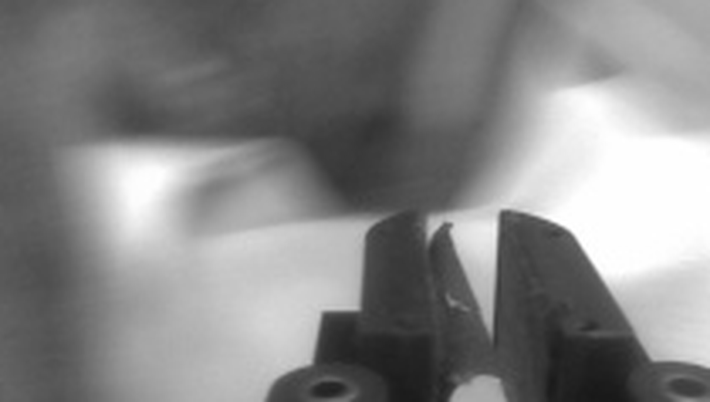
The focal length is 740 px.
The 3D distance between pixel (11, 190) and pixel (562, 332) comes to 0.169 metres.
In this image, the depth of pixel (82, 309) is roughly 0.187 metres.
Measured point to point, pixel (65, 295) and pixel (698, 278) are 0.170 metres apart.
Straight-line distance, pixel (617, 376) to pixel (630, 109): 0.181 metres.
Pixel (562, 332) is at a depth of 0.072 metres.
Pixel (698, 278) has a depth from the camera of 0.202 metres.
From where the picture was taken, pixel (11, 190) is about 0.199 metres away.
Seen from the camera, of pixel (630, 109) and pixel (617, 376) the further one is pixel (630, 109).
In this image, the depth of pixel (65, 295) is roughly 0.188 metres.
